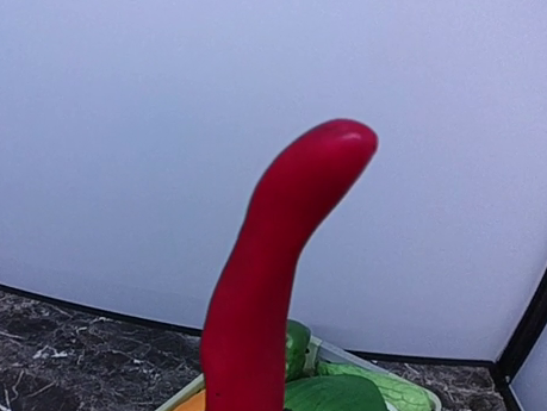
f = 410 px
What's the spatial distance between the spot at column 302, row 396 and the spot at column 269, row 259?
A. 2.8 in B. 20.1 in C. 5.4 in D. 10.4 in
D.
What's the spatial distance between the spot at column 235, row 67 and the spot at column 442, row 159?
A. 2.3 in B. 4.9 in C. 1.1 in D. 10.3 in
D.
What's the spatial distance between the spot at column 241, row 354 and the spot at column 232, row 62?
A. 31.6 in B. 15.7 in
B.
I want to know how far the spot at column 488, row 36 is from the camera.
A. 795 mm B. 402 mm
B.
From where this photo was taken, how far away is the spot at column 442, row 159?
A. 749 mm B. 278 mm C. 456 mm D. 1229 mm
C.
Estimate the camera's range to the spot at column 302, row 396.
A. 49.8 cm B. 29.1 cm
B.
